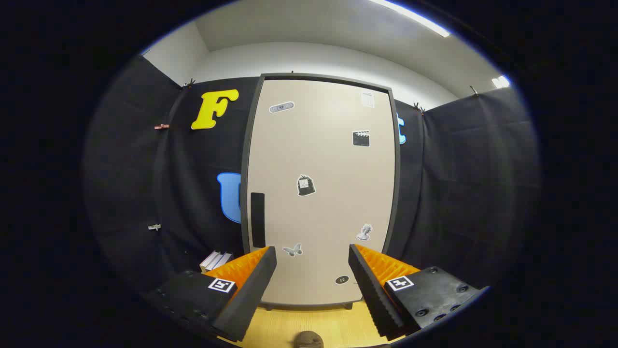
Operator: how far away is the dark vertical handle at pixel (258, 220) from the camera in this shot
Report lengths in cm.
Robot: It's about 36.7 centimetres away.
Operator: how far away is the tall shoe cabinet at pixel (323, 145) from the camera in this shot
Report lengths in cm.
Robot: It's about 37.1 centimetres away.
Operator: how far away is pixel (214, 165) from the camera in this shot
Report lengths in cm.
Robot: It's about 72.8 centimetres away.
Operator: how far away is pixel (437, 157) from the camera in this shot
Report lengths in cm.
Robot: It's about 79.8 centimetres away.
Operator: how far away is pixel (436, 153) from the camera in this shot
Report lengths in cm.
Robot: It's about 80.9 centimetres away.
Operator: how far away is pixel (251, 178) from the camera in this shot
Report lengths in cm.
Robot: It's about 36.0 centimetres away.
